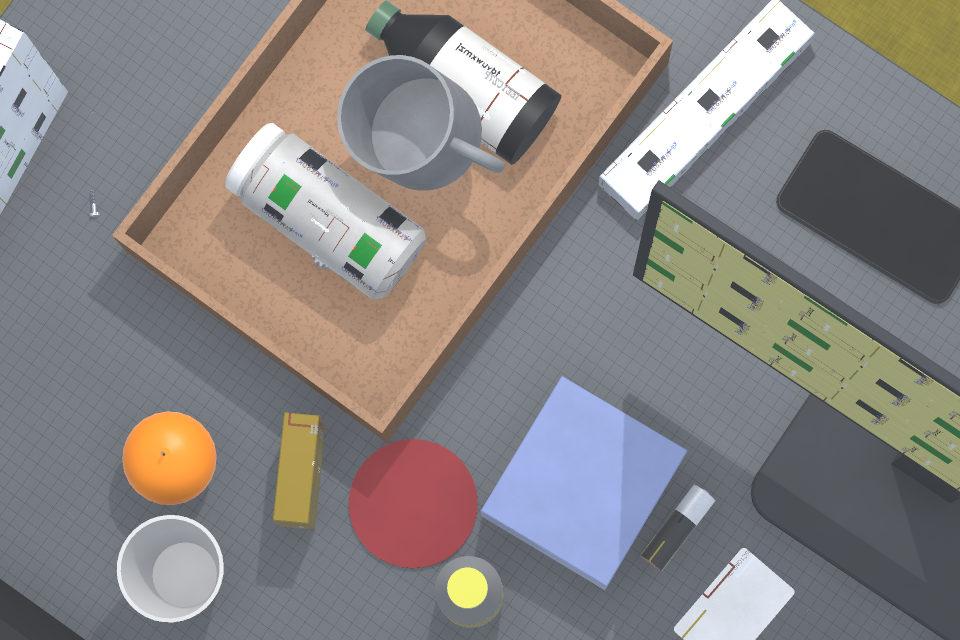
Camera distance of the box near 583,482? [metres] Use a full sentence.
The z-distance from the camera to the box near 583,482 is 2.12 metres.
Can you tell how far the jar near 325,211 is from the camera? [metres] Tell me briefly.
The camera depth at the jar near 325,211 is 2.13 metres.
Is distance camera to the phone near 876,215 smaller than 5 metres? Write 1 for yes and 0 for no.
1
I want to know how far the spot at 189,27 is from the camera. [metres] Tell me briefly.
The camera depth at the spot at 189,27 is 2.24 metres.
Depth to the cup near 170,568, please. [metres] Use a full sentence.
From the lens, the cup near 170,568 is about 2.17 metres away.
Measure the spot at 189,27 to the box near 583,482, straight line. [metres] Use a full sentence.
distance from the spot at 189,27 to the box near 583,482 is roughly 0.49 metres
